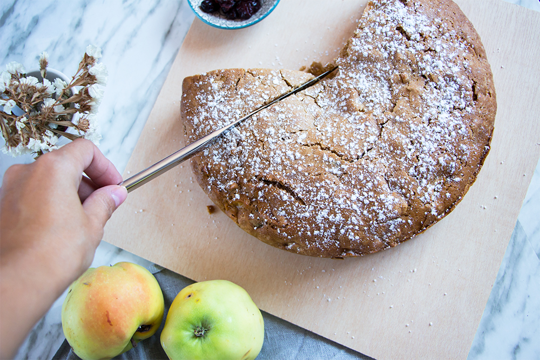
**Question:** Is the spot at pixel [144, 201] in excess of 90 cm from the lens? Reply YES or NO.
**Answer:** NO.

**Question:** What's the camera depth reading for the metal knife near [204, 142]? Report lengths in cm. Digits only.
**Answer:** 33.1

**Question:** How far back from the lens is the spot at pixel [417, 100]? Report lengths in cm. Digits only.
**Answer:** 33.0

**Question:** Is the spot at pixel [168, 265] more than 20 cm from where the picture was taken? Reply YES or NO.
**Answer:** YES.

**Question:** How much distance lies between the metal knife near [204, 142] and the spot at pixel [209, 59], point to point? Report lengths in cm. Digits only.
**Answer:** 9.6

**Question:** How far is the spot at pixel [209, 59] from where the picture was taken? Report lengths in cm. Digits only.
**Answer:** 39.0

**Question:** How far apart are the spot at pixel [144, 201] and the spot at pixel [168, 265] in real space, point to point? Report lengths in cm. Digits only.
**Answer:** 5.6

